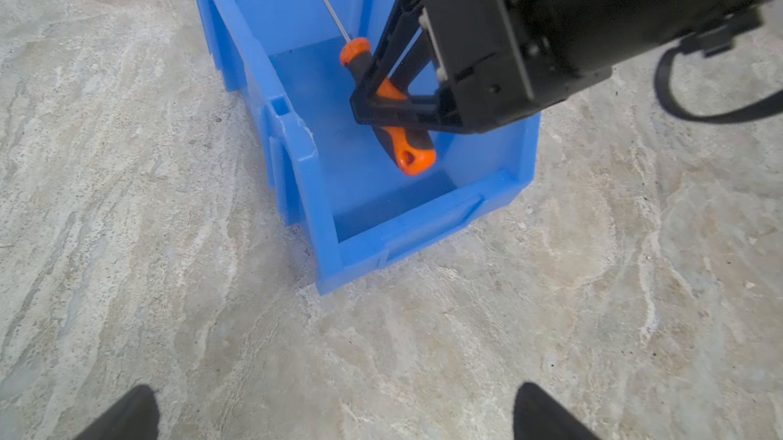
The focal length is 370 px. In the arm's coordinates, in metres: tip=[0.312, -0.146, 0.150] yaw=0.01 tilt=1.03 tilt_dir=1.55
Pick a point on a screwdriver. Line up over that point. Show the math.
Screwdriver: at (407, 147)
Going straight down, the gripper lands at: (321, 424)
Offset right in the picture ~ 0.041 m
Offset up in the picture ~ 0.112 m
Picture right, in the arm's axes = (cos(yaw), sin(yaw)) = (cos(0.01), sin(0.01)) = (1.000, 0.010)
Picture up, in the arm's axes = (-sin(yaw), cos(yaw)) = (-0.010, 1.000)
Move = offset right * picture right + offset up * picture up = 0.041 * (1.000, 0.010) + 0.112 * (-0.010, 1.000) = (0.040, 0.112) m
Target = tip + move = (0.312, -0.146) + (0.040, 0.112) = (0.352, -0.034) m
Length of the move = sqrt(0.040**2 + 0.112**2) = 0.119 m
Already lined up (within 0.02 m)? 0.119 >= 0.02, so no
